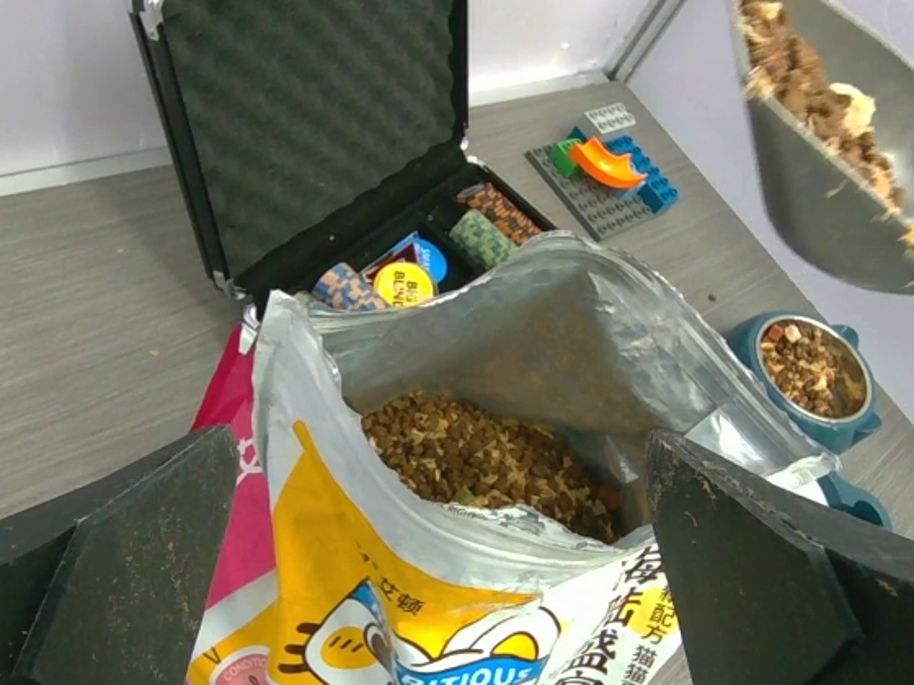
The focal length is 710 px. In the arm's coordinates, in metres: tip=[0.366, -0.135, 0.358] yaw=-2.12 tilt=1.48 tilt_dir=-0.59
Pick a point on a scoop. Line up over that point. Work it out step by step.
Scoop: pixel (838, 222)
Spot straight below the gripper: (311, 609)
Offset right in the picture ≈ 0.102 m
Offset up in the picture ≈ 0.066 m
Picture right, in the arm's axes = (cos(yaw), sin(yaw)) = (cos(-2.12), sin(-2.12)) = (-0.522, -0.853)
Picture up, in the arm's axes = (-sin(yaw), cos(yaw)) = (0.853, -0.522)
Move = offset right × picture right + offset up × picture up = 0.102 × (-0.522, -0.853) + 0.066 × (0.853, -0.522) = (0.003, -0.121) m
Goal = tip + move = (0.366, -0.135) + (0.003, -0.121) = (0.369, -0.256) m
Length of the move = √(0.003² + (-0.121)²) = 0.121 m
Lined up already (within 0.02 m)? 0.121 ≥ 0.02, so no
